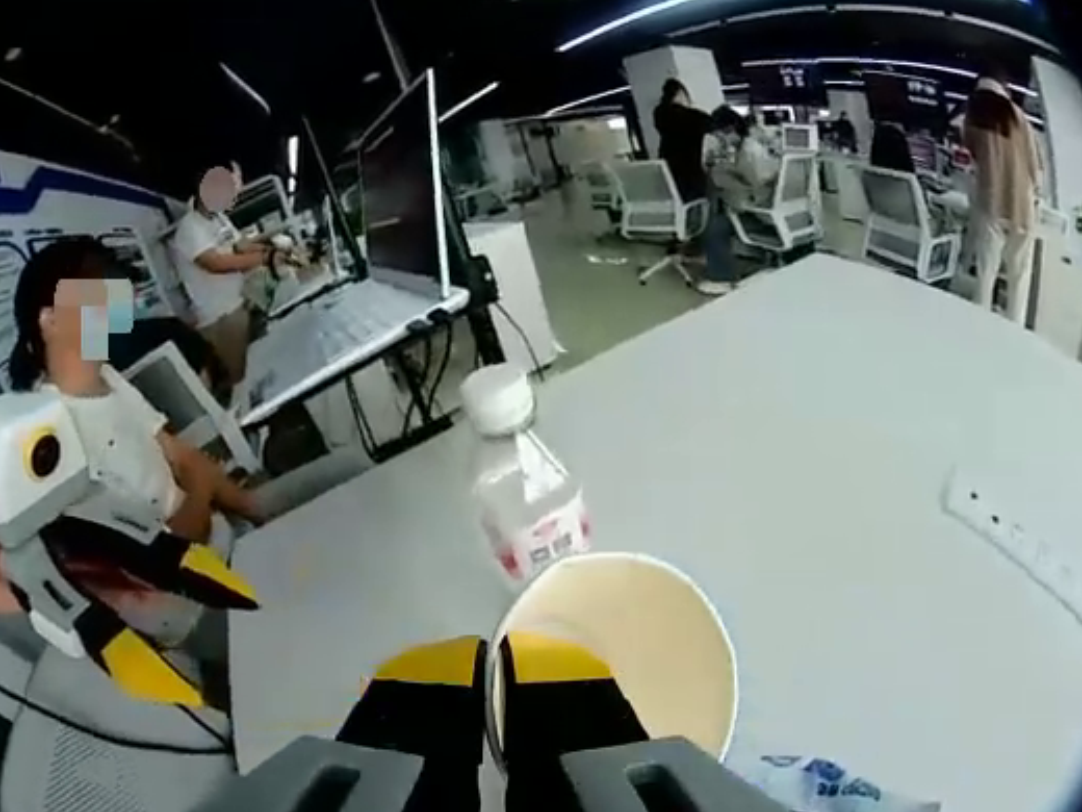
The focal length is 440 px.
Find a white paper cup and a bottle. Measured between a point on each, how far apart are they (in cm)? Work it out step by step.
White paper cup: pixel (612, 631), depth ≈ 11.4 cm
Bottle: pixel (525, 500), depth ≈ 20.2 cm
Offset across the image ≈ 3.2 cm
Depth offset = 20.2 - 11.4 = 8.8 cm
Straight-line distance = √(offset across the image² + depth offset²) = √(3.2² + 8.8²) = 9.4 cm
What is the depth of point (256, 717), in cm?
25.3
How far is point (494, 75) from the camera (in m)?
4.04
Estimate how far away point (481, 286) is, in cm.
56.5
